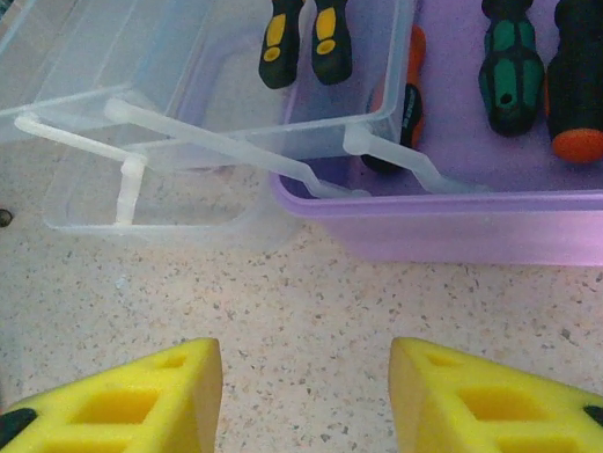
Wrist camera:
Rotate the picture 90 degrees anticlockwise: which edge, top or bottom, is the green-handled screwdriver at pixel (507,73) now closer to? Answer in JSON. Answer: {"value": "top"}
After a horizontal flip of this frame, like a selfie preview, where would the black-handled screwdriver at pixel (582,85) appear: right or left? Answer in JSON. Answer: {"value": "left"}
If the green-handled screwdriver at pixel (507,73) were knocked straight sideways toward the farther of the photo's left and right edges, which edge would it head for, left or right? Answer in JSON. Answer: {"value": "left"}
